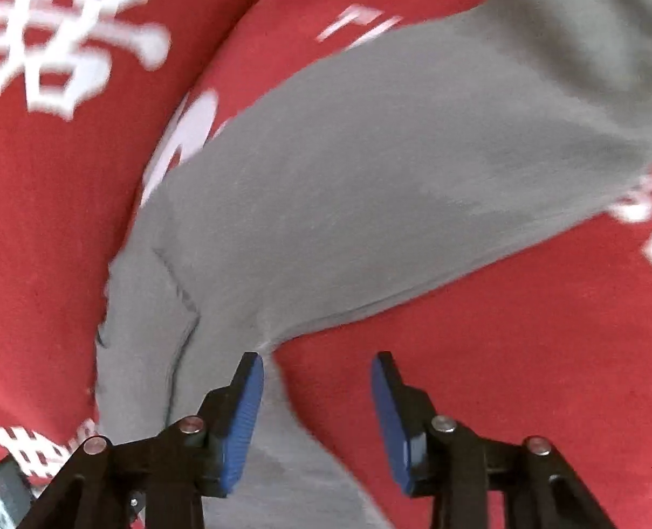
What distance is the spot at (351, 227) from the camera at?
14.4 centimeters.

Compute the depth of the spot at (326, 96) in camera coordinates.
15.1 centimeters.

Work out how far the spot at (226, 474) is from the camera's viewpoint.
6.4 centimeters.

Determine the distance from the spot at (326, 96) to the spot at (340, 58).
2.3 centimeters.

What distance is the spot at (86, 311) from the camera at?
35.1 centimeters.

